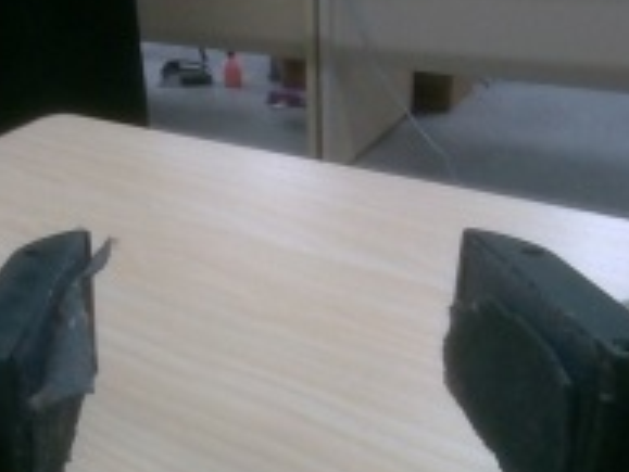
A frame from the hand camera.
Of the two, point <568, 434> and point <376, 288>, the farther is point <376, 288>.
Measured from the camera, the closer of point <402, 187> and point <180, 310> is point <180, 310>.
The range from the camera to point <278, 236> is 17.3 in.
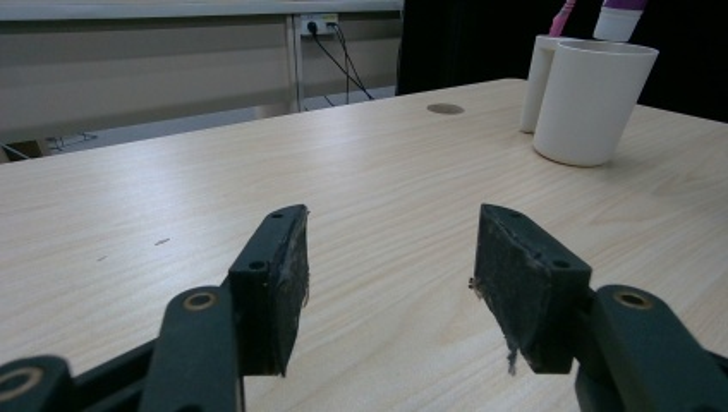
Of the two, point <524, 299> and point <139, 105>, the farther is point <139, 105>.
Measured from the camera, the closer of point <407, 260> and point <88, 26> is point <407, 260>.
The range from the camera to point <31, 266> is 8.3 in.
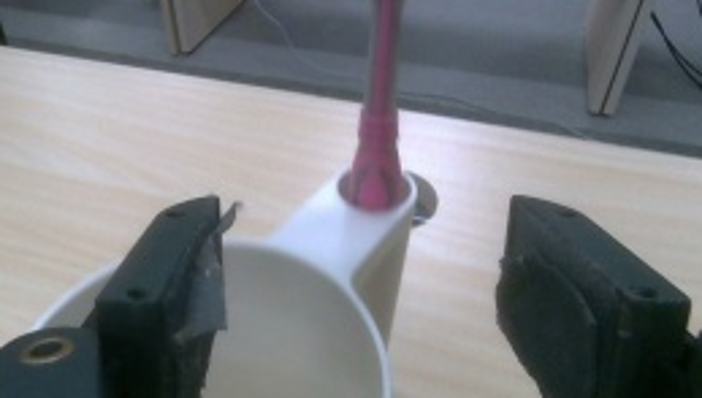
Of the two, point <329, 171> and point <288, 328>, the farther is point <329, 171>.
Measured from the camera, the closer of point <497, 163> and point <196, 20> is point <497, 163>.
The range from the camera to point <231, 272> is 5.5 in.
